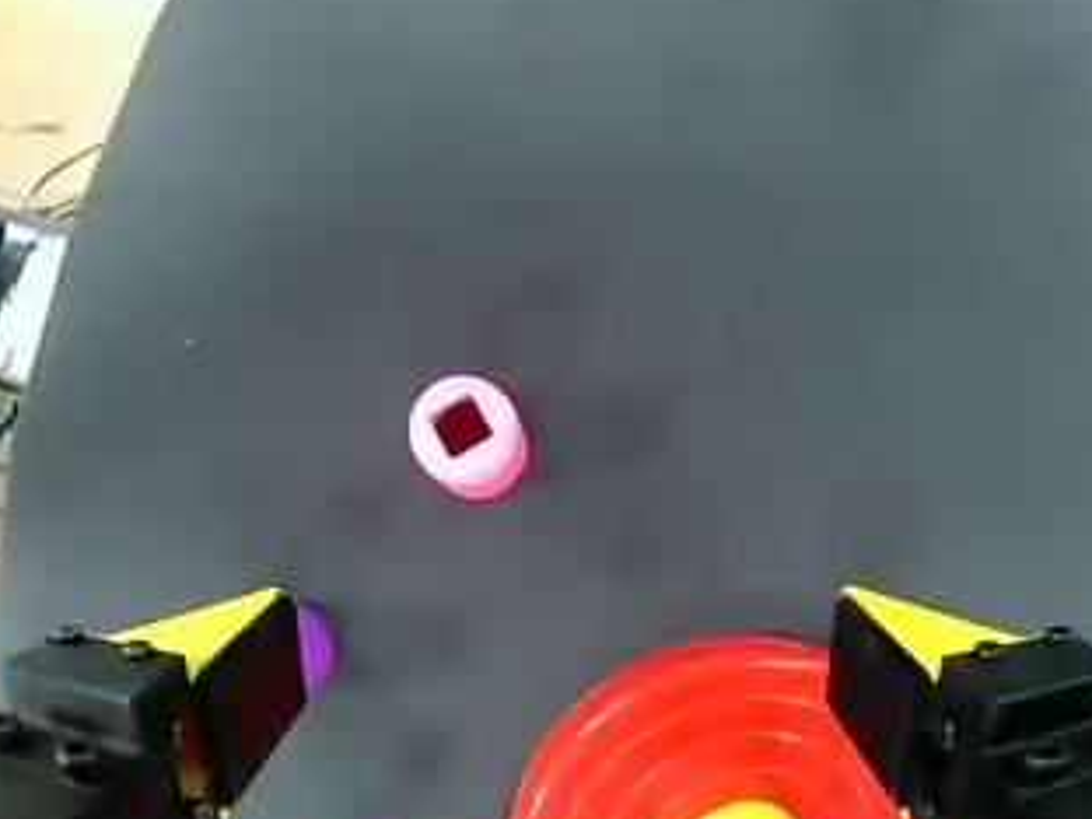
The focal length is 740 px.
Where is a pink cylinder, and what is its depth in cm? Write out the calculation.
Location: (467, 435)
Opposite edges: (430, 475), (507, 399)
Span in the image = sqrt((507 - 430)^2 + (475 - 399)^2) = 108 px
Actual span ≈ 3.6 cm
Depth = focal length * actual span / span in the image = 740 * 3.6 / 108 = 24.7 cm
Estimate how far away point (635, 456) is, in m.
0.29
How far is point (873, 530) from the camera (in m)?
0.28
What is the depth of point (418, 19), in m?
0.34
